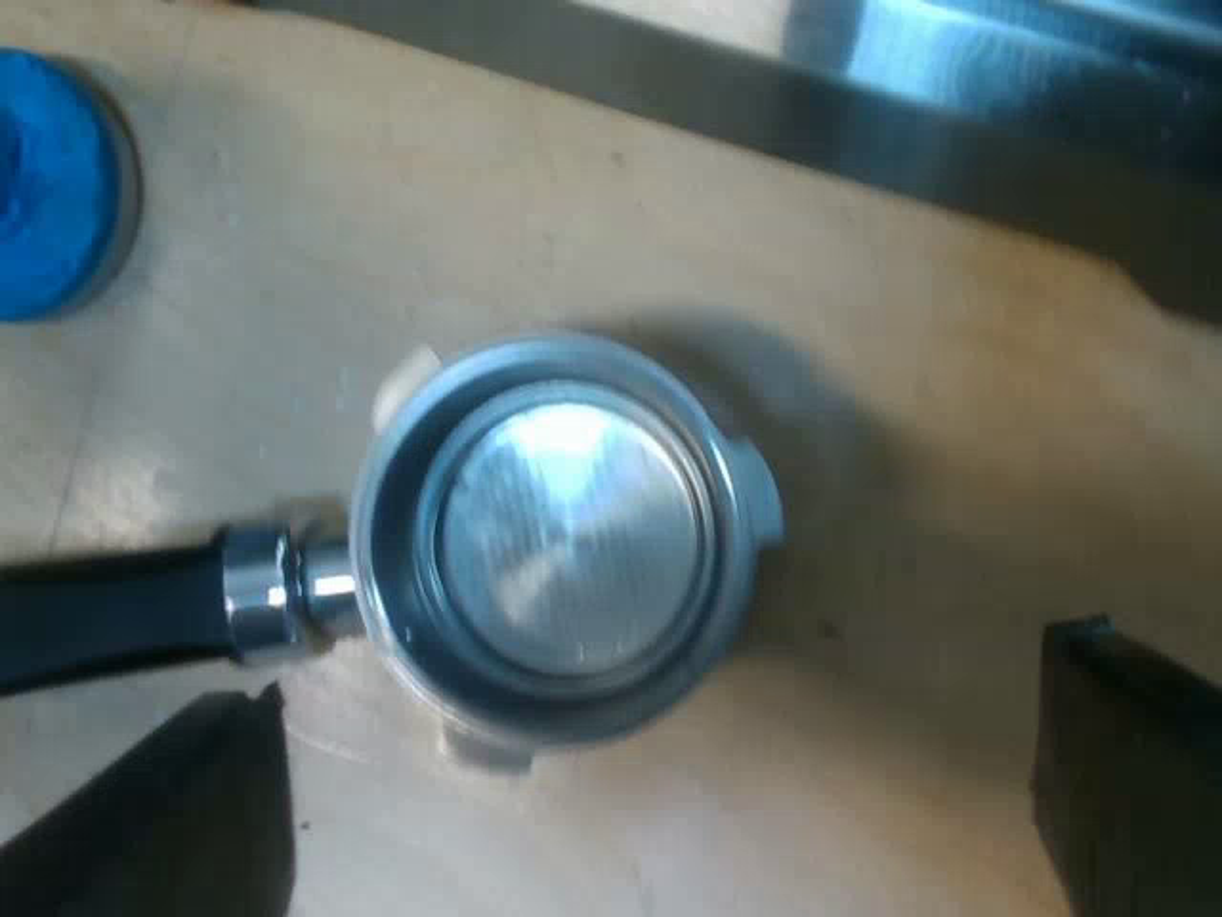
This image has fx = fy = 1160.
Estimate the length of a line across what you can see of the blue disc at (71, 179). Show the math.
Actual span ≈ 5.0 cm
Endpoints: (71, 63), (71, 310)
Apparent span = 310 − 63 = 247 px
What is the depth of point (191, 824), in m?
0.084
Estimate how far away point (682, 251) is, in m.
0.201
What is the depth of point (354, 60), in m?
0.214
